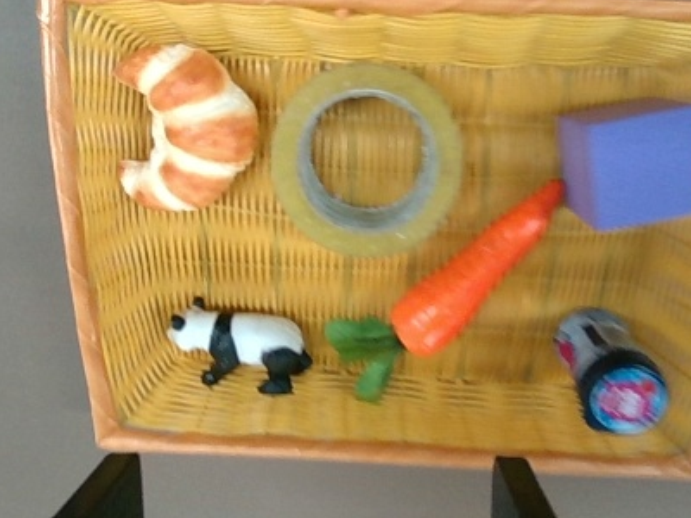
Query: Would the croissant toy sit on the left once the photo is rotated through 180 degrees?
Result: no
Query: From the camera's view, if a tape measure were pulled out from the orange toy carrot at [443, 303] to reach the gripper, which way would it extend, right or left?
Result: left
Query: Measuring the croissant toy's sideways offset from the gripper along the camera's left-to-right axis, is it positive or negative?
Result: negative
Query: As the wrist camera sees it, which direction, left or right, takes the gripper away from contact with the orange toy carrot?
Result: left
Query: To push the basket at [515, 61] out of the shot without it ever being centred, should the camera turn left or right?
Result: left
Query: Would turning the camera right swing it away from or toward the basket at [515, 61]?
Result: toward
